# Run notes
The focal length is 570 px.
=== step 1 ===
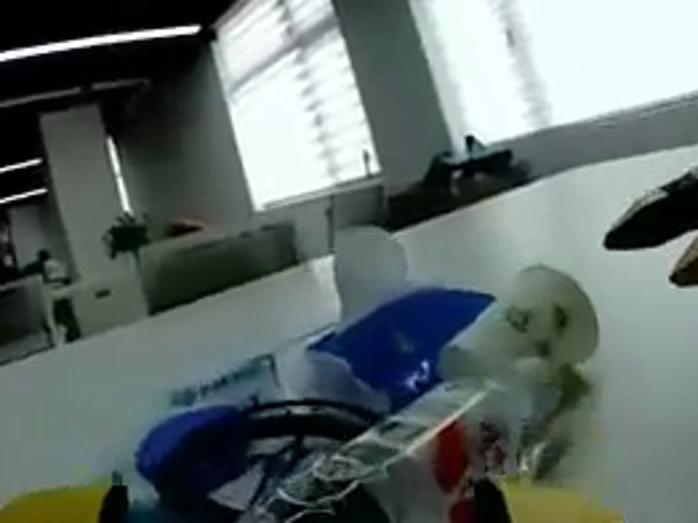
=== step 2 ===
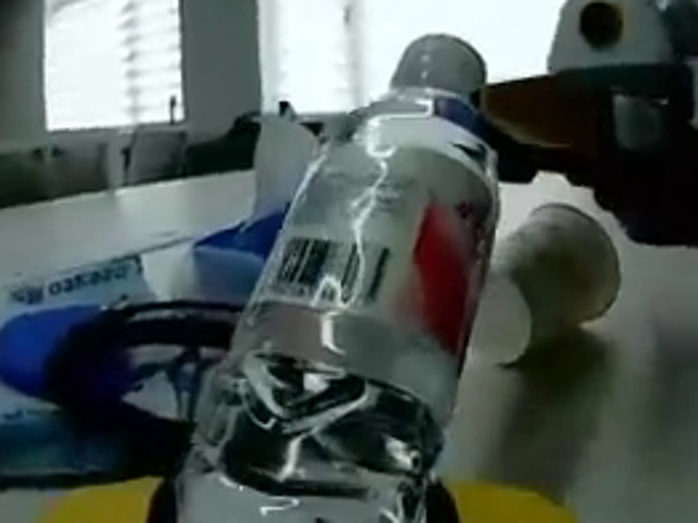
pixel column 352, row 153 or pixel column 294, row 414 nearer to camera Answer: pixel column 294, row 414
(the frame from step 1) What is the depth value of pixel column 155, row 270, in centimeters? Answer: around 142 centimeters
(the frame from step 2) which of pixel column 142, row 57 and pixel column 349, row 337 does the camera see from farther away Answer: pixel column 142, row 57
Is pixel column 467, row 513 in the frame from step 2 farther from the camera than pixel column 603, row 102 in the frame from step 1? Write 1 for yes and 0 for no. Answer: 0
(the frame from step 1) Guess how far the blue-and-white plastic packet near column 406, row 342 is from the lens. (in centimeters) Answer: around 37 centimeters
